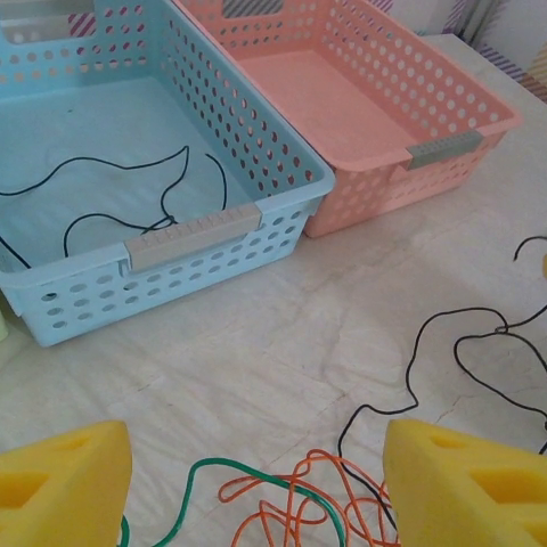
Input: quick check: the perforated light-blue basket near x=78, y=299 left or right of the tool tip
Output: left
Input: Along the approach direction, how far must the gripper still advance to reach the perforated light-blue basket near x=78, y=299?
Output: 0.150m
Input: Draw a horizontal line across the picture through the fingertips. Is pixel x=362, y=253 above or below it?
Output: above
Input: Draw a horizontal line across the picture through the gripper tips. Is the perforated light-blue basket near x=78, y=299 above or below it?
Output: above
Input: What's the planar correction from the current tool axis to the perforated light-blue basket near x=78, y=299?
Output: left by 0.098m; down by 0.049m
